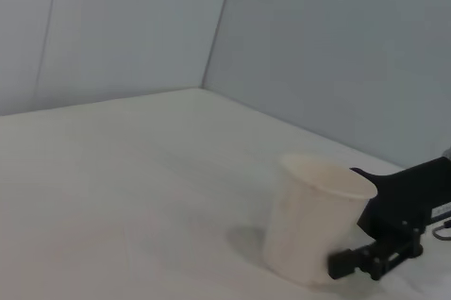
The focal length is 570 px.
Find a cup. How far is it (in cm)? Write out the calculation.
Position in the image: (306, 216)
Edges: (278, 275), (333, 162)
Apparent span = √((333 - 278)² + (275 - 162)²) = 126 px
Physical span ≈ 9.9 cm
Distance = focal length × physical span / apparent span = 570 × 9.9 / 126 = 44.8 cm
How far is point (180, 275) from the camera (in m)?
0.395
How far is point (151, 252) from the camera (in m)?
0.413
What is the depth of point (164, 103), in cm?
81.1
